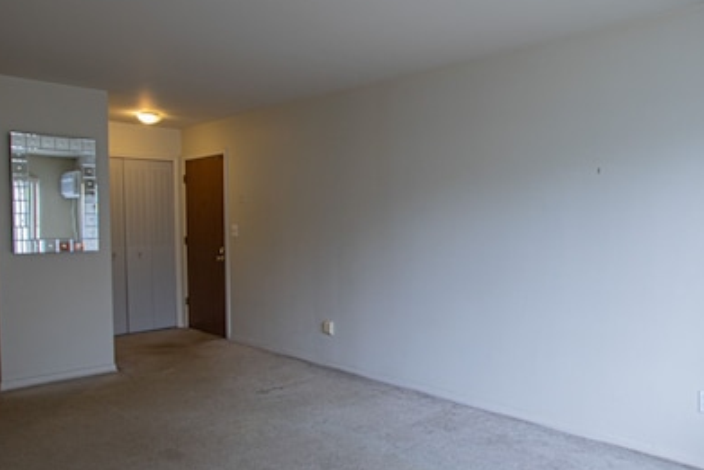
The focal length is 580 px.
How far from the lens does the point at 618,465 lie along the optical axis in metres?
2.99

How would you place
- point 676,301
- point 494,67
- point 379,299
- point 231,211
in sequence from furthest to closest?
point 231,211, point 379,299, point 494,67, point 676,301

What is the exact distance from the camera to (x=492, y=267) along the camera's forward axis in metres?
3.83

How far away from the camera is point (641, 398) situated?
315cm

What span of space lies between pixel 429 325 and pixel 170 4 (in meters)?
2.70

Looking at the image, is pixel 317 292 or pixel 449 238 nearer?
pixel 449 238

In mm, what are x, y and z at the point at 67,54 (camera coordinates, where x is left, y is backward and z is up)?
(1868, -3875, 1183)

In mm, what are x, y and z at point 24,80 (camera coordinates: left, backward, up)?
(2506, -4520, 1185)

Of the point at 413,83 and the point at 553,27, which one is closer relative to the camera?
the point at 553,27

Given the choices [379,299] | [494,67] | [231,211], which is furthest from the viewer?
[231,211]

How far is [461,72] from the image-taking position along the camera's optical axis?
13.1 ft

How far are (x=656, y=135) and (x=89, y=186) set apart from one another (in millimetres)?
4189

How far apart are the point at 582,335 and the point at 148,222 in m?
5.07

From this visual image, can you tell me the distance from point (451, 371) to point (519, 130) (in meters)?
1.76

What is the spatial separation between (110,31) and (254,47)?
0.84 meters

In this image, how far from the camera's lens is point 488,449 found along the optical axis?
325cm

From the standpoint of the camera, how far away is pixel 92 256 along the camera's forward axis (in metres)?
4.89

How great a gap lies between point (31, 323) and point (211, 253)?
2.20m

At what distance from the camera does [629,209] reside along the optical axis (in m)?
3.18

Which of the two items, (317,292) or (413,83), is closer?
(413,83)

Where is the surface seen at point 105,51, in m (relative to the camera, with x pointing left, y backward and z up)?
(1.58, -3.79, 1.18)

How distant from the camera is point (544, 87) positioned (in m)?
3.54

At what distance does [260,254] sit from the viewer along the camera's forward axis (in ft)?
19.2
